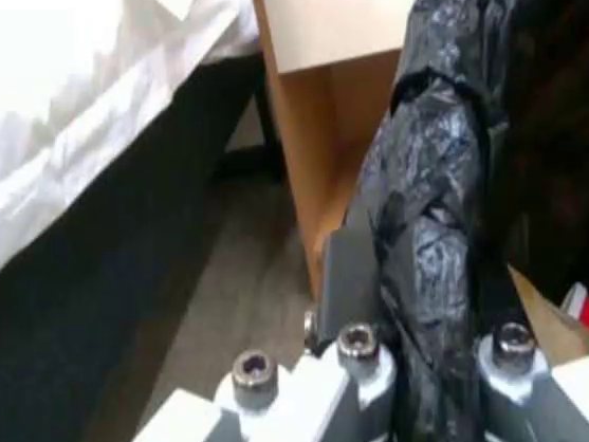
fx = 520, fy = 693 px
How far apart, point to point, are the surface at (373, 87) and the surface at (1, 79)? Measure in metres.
0.749 m
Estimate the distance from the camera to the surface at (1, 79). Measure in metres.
0.321 m
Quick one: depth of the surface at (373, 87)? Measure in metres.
0.984 m
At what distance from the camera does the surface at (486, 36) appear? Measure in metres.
0.107 m
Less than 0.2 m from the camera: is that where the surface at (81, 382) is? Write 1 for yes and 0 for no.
0
